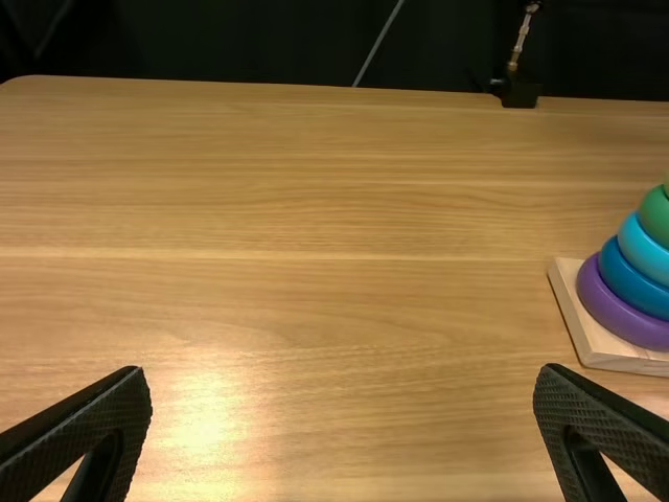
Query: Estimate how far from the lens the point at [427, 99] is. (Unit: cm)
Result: 55.9 centimetres.
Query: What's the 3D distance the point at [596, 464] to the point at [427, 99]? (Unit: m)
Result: 0.554 metres.
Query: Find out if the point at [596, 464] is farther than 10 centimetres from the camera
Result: Nope.
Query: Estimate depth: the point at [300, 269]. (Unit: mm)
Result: 303 millimetres.
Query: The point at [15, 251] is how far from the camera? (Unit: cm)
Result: 30.0 centimetres.
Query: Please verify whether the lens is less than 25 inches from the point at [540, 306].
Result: Yep.
